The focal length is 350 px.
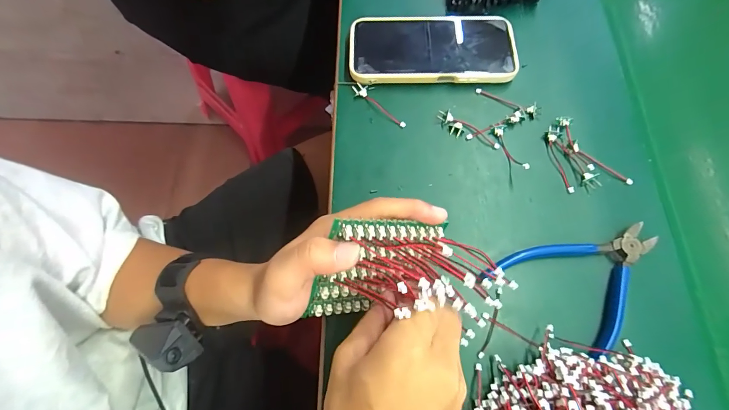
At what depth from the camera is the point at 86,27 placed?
51.46 inches

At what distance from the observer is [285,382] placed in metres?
0.47

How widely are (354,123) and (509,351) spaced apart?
24.4cm

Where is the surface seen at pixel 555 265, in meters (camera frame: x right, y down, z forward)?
(0.165, 0.053, 0.305)

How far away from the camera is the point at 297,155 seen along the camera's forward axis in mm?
514

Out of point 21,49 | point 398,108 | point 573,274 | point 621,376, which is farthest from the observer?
point 21,49

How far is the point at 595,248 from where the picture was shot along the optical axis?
0.30 m

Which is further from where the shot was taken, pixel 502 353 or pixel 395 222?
pixel 502 353

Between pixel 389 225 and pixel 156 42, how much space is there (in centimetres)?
147.7

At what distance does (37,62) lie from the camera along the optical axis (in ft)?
4.13

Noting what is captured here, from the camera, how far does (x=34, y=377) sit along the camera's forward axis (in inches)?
9.03

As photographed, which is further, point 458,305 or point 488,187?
point 488,187

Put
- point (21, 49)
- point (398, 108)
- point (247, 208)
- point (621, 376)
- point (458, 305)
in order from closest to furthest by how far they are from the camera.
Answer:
1. point (458, 305)
2. point (621, 376)
3. point (398, 108)
4. point (247, 208)
5. point (21, 49)

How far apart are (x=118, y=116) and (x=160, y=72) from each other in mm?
215

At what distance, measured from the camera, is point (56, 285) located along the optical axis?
0.810 ft

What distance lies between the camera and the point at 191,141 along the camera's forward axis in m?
1.21

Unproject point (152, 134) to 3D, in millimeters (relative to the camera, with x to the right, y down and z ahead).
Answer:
(-741, -246, 1193)

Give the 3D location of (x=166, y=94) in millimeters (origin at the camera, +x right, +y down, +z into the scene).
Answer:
(-691, -384, 1195)

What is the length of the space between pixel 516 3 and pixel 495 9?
2.7cm

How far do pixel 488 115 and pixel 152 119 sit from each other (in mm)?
1207

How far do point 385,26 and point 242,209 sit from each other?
0.30 m

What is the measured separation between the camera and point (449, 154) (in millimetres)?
342
